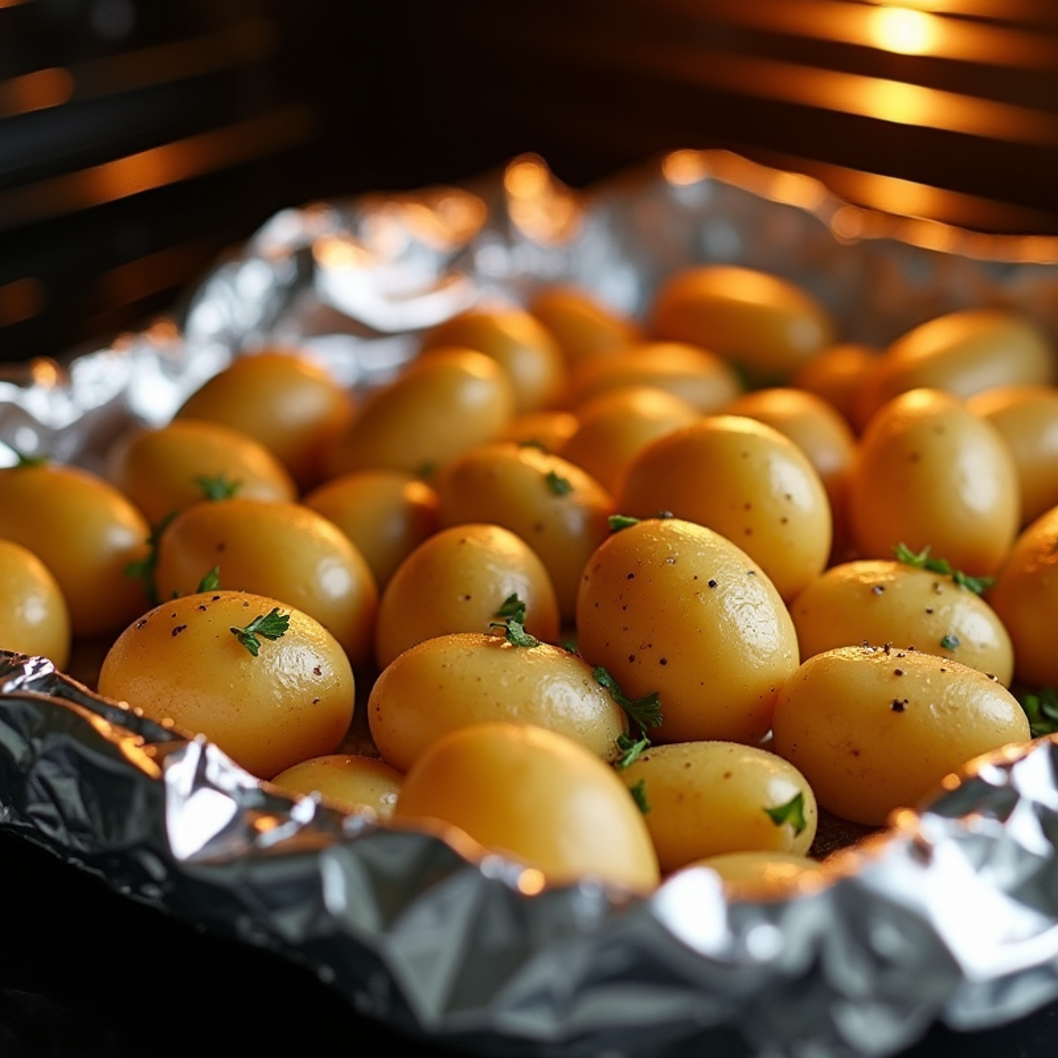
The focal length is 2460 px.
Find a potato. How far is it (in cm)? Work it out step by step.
Pixel: (533, 803)
Edge pixels: (415, 762), (657, 864)
Span in the image = √((657 - 415)² + (864 - 762)²) = 263 px
True span ≈ 5.0 cm
Distance = focal length · true span / span in the image = 2460 · 5.0 / 263 = 46.8 cm
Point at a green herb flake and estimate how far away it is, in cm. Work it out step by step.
Pixel: (939, 568)
Edge pixels: (895, 549), (987, 587)
Span in the image = √((987 - 895)² + (587 - 549)²) = 100 px
True span ≈ 2.4 cm
Distance = focal length · true span / span in the image = 2460 · 2.4 / 100 = 59.0 cm
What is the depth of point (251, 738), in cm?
53.7
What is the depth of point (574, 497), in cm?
60.9
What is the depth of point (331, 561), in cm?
59.3
